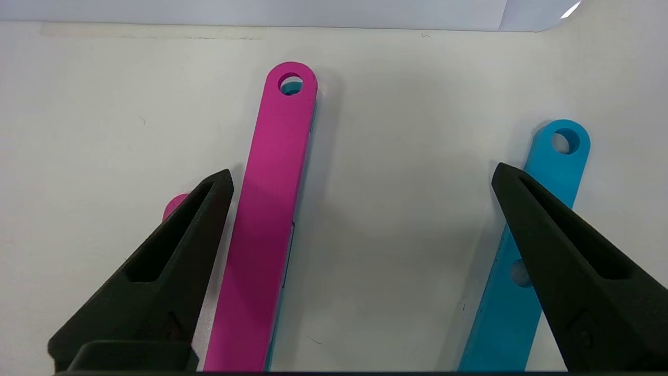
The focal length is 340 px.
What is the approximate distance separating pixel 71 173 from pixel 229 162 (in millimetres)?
70

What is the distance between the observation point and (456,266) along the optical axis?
0.417ft

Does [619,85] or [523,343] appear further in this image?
[619,85]

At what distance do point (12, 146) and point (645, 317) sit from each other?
22.4cm

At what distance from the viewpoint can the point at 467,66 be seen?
141 mm

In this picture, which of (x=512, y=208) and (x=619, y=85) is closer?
(x=512, y=208)

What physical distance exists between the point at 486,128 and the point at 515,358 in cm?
8.5

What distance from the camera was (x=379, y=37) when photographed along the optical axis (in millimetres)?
146

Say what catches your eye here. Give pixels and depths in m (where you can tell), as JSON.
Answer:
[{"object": "pink strip", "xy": [271, 219], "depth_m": 0.122}, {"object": "blue strip", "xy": [526, 271]}]

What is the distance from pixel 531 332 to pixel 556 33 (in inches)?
4.74

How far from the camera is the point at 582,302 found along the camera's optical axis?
8.0cm

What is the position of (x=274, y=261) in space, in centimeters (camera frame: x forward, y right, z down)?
(11.9, -2.2, 2.4)

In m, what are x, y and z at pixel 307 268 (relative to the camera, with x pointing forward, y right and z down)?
(0.131, -0.011, 0.029)

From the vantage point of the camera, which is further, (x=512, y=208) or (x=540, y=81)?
(x=540, y=81)

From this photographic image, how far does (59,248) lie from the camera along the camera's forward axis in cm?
13.8

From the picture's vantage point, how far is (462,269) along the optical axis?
12.7 centimetres

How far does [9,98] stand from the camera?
0.15m

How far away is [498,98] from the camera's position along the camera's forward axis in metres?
0.14
